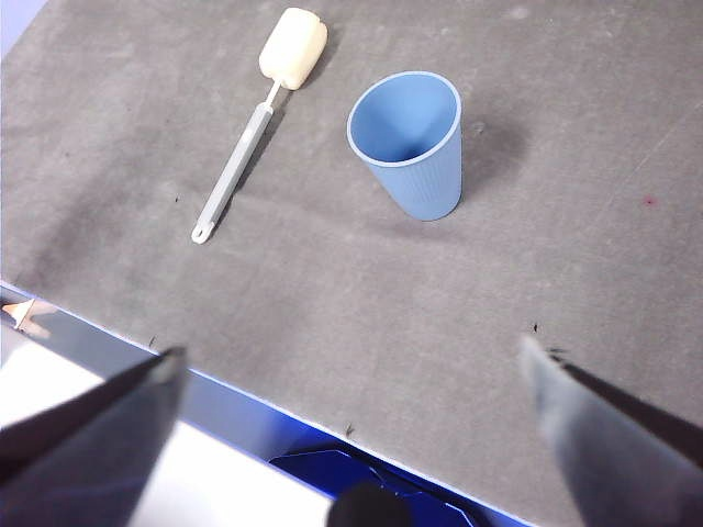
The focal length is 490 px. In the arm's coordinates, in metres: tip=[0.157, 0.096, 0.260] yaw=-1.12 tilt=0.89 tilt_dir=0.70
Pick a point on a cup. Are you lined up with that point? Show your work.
Cup: at (403, 125)
Going straight down, the gripper lands at: (458, 460)
Error right in the picture ~ -0.016 m
Error up in the picture ~ 0.253 m
Picture right, in the arm's axes = (cos(yaw), sin(yaw)) = (cos(-1.12), sin(-1.12)) = (0.436, -0.900)
Picture up, in the arm's axes = (-sin(yaw), cos(yaw)) = (0.900, 0.436)
Move = error right * picture right + error up * picture up = -0.016 * (0.436, -0.900) + 0.253 * (0.900, 0.436) = (0.221, 0.125) m
New position = tip + move = (0.157, 0.096) + (0.221, 0.125) = (0.378, 0.221) m
Length of the move = sqrt(0.221**2 + 0.125**2) = 0.254 m
Lined up (within 0.02 m)? 0.254 >= 0.02, so no
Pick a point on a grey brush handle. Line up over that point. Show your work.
Grey brush handle: at (257, 123)
Going straight down, the gripper lands at: (458, 460)
Error right in the picture ~ -0.183 m
Error up in the picture ~ 0.338 m
Picture right, in the arm's axes = (cos(yaw), sin(yaw)) = (cos(-1.12), sin(-1.12)) = (0.436, -0.900)
Picture up, in the arm's axes = (-sin(yaw), cos(yaw)) = (0.900, 0.436)
Move = error right * picture right + error up * picture up = -0.183 * (0.436, -0.900) + 0.338 * (0.900, 0.436) = (0.224, 0.312) m
New position = tip + move = (0.157, 0.096) + (0.224, 0.312) = (0.381, 0.408) m
Length of the move = sqrt(0.224**2 + 0.312**2) = 0.384 m
Lined up before moving (within 0.02 m)? 0.384 >= 0.02, so no
